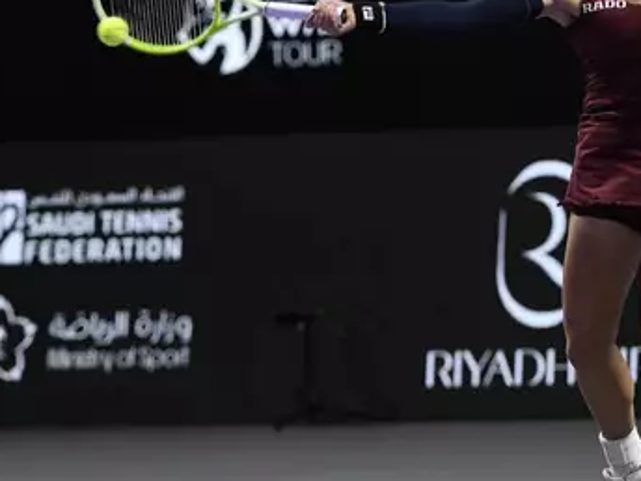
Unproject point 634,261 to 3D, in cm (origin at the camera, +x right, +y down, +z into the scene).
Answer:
(76, 5, 1150)

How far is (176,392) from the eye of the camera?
2485cm

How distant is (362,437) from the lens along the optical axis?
74.2 feet

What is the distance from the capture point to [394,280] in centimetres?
2443

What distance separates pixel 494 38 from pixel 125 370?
8.64ft

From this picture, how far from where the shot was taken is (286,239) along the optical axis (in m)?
24.8

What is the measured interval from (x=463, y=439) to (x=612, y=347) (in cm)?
1000

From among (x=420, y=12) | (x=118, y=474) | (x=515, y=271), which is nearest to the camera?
(x=420, y=12)

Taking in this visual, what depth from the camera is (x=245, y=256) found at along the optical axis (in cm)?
2491

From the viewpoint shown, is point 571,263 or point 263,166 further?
point 263,166

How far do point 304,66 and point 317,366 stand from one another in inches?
61.2

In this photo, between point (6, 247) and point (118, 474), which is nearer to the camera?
point (118, 474)

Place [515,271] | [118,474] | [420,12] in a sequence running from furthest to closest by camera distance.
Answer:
[515,271] → [118,474] → [420,12]

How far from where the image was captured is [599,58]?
36.9 ft

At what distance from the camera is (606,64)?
11241mm

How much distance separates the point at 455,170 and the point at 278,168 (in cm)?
105

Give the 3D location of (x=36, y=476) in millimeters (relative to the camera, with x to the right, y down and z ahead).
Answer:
(-1122, 930, 18788)

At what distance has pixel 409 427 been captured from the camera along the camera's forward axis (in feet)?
77.3

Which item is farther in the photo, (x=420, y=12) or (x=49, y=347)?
(x=49, y=347)

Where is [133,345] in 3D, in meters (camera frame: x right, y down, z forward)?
(-0.98, 0.55, 24.99)

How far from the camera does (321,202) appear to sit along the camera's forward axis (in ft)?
81.1

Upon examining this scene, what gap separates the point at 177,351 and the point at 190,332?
0.12 metres

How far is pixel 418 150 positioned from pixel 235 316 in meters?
1.31
